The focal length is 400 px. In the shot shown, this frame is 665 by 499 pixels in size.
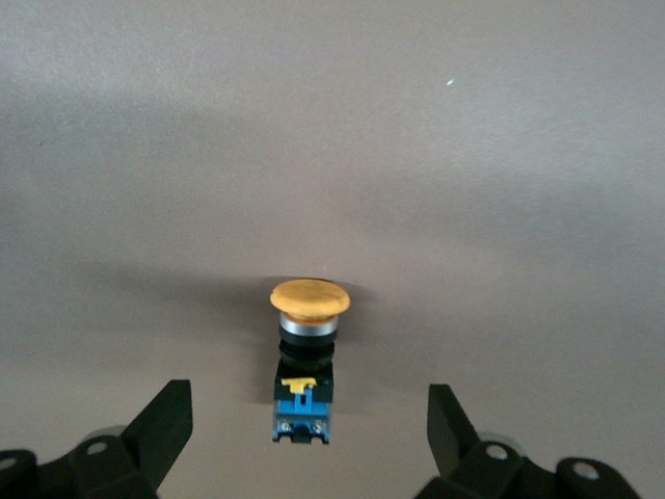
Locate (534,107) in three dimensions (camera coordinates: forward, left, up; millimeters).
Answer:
(195, -97, 71)

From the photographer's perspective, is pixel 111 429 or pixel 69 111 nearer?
pixel 69 111

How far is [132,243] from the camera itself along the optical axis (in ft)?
0.682

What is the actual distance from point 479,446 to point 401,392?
130 mm

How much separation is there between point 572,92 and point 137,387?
0.279m

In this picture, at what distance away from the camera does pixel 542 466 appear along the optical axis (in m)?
0.253

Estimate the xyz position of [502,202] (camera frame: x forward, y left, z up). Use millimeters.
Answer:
(207, -86, 27)

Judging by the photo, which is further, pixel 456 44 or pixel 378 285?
pixel 378 285

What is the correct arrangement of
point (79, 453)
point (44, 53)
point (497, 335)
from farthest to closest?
point (497, 335), point (44, 53), point (79, 453)

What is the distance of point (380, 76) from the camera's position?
0.190 m

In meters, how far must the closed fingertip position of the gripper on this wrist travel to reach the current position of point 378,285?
0.078

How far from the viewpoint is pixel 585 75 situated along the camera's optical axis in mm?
192

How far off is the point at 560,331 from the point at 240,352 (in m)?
0.182

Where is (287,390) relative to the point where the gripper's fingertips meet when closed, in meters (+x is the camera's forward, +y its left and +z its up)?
(0.029, 0.013, -0.003)

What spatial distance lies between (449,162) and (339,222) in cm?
6.3

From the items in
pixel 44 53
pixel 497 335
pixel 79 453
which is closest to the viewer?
pixel 79 453

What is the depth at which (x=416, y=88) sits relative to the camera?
0.629 feet

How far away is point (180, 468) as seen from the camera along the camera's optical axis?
0.807ft

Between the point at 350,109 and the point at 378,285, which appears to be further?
the point at 378,285

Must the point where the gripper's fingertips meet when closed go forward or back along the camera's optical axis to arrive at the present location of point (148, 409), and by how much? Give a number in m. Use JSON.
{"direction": "back", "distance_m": 0.039}

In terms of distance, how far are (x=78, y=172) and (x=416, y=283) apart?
0.594ft

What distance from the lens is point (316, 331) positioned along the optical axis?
191mm

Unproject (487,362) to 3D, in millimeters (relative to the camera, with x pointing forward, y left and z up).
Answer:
(232, -88, -63)

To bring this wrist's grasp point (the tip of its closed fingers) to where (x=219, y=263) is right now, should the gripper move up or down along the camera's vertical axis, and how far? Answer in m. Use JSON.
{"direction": "up", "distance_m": 0.057}

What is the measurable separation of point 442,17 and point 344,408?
0.695 feet

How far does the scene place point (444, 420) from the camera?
12.7 cm

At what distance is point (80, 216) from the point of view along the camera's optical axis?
20.3 centimetres
